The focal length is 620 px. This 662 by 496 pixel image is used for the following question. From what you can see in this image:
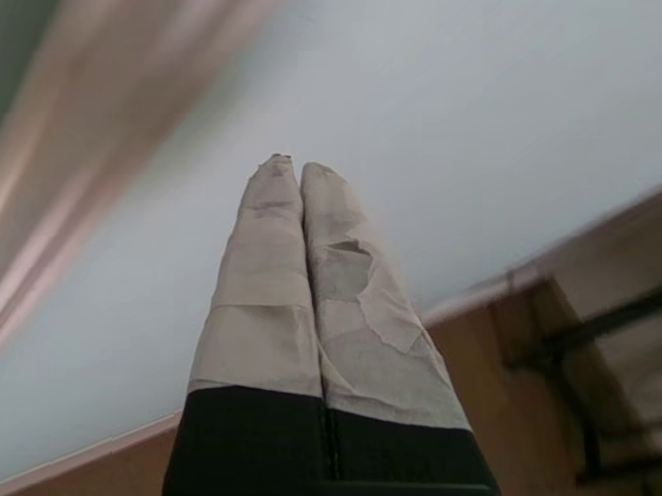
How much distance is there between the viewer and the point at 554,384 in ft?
5.29

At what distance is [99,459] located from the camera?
0.83 metres

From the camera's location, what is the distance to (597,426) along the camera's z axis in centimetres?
159.3

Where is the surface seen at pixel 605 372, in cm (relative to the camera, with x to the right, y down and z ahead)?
(67.5, 30.9, 168.8)

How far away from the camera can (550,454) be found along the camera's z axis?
4.857 feet

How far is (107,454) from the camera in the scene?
0.83 m

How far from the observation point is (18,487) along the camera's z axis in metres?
0.73

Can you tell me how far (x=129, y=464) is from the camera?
2.799ft

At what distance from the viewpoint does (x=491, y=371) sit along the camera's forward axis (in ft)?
4.87

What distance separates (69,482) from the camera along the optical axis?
2.578ft
